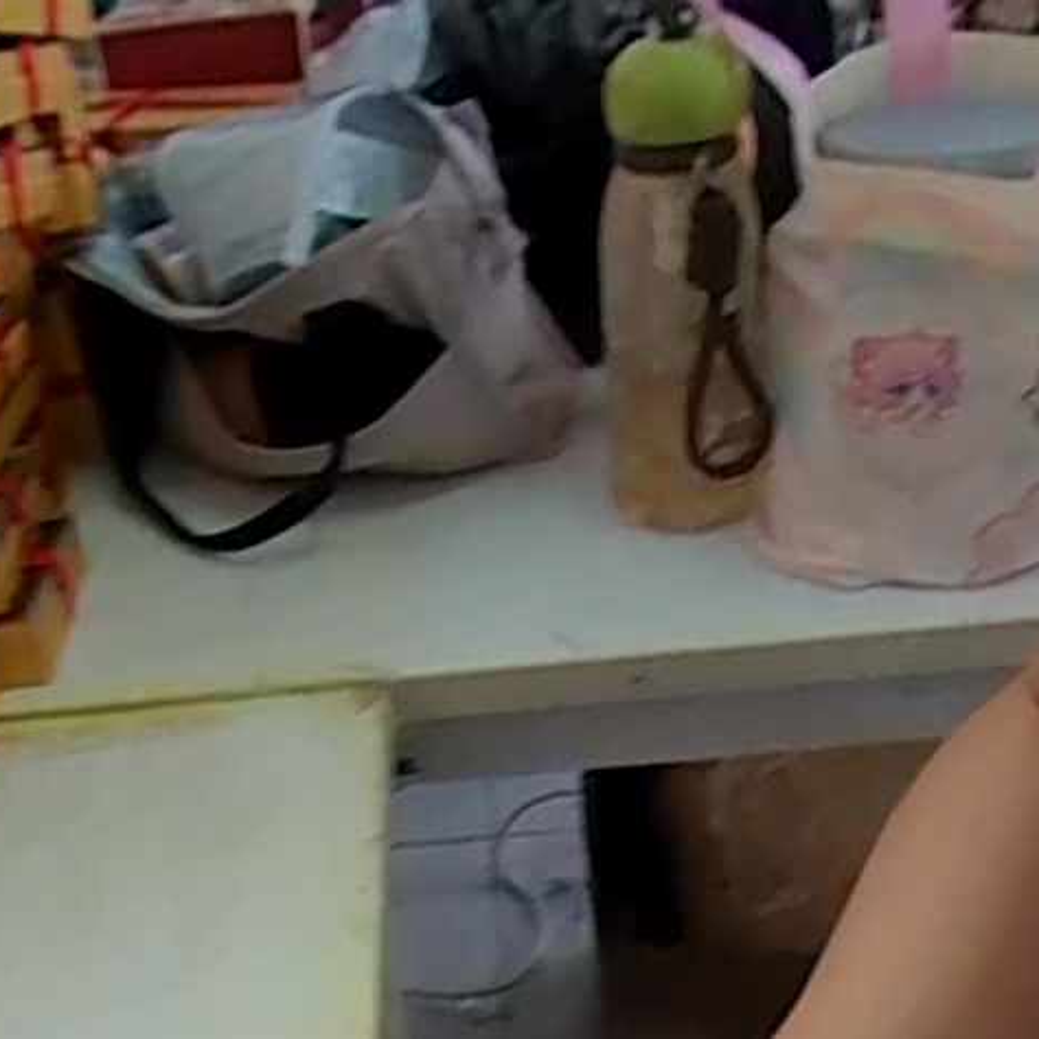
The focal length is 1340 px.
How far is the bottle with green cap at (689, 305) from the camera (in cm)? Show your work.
Endpoints: (669, 16), (696, 531)
Physical span ≈ 23.8 cm
Span in pixels = √((696 − 669)² + (531 − 16)²) = 516 px
Depth = focal length × physical span ÷ span in pixels = 1340 × 23.8 ÷ 516 = 61.8 cm
